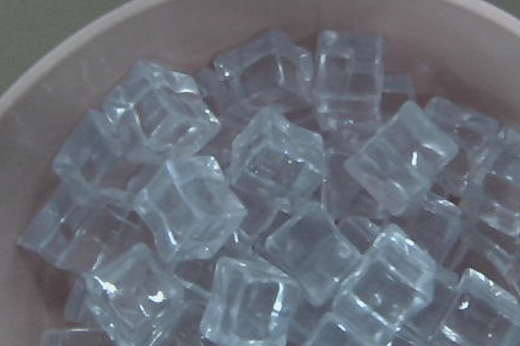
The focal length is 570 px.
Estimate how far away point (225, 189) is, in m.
0.17
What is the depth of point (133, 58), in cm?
15.1
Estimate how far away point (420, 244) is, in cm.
17.7
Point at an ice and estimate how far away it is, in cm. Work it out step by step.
Pixel: (396, 166)
Edge pixels: (370, 191), (436, 125)
Span in pixels = sqrt((436 - 370)^2 + (191 - 125)^2) = 93 px
True span: about 2.8 cm
Distance = focal length * true span / span in pixels = 570 * 2.8 / 93 = 17.2 cm
